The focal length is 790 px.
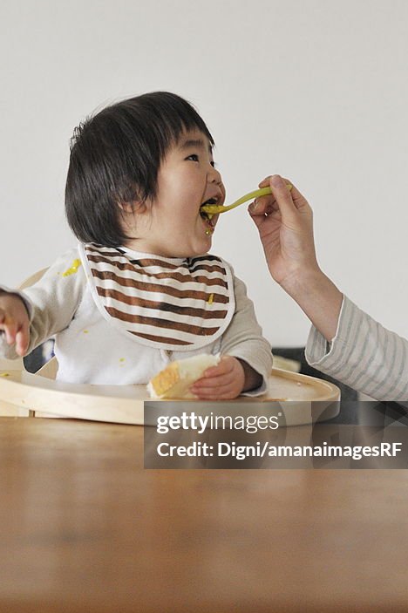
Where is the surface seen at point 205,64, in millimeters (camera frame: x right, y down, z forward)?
(4, -649, 2113)

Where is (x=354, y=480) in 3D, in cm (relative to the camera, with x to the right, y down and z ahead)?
(4, 5, 22)

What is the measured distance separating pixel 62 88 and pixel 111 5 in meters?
0.26

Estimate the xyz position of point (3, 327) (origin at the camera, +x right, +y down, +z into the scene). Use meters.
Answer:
(-0.20, 0.02, 0.80)

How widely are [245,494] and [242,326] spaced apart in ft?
3.11

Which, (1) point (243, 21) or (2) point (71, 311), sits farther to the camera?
(1) point (243, 21)

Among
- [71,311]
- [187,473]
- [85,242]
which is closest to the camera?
[187,473]

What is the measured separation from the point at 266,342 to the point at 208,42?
126 cm

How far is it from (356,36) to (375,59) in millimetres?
81

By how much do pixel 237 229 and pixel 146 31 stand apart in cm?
58

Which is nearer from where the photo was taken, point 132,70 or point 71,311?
point 71,311

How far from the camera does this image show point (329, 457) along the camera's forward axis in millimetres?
273

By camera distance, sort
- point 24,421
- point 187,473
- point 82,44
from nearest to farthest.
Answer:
point 187,473
point 24,421
point 82,44

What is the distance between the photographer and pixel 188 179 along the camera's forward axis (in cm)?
124

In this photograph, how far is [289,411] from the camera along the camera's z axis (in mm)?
598

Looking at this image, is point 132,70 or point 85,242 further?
point 132,70

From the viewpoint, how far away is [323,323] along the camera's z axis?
0.83 metres

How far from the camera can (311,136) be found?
213cm

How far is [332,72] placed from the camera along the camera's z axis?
6.94 ft

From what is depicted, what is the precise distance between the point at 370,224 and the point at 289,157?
285 mm

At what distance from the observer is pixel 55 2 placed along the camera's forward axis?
2094mm

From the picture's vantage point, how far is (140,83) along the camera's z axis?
2.11 metres

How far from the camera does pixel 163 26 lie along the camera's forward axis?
2.10 m
